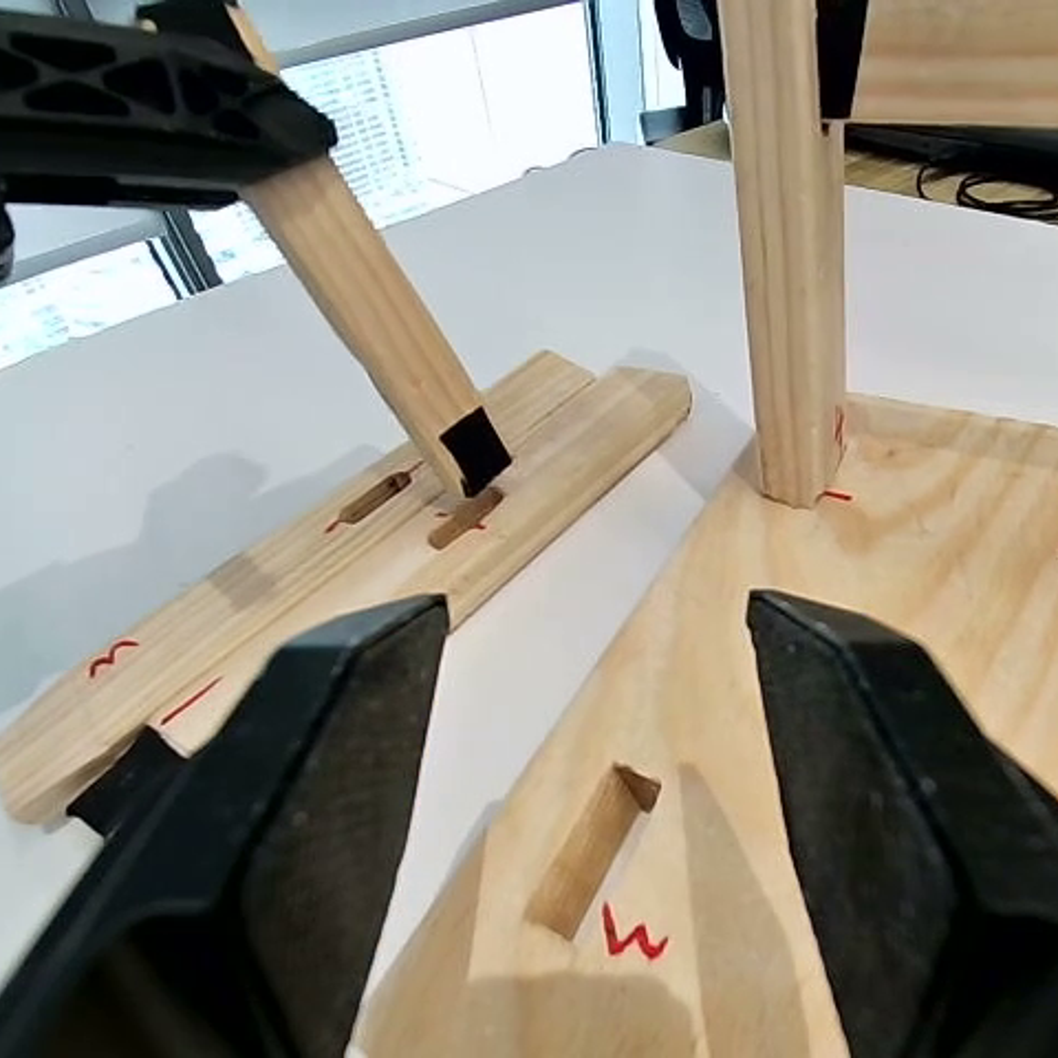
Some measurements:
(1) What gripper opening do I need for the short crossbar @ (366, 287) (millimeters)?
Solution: ~26 mm
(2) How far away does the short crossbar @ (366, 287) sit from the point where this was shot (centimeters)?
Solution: ~18.1 cm
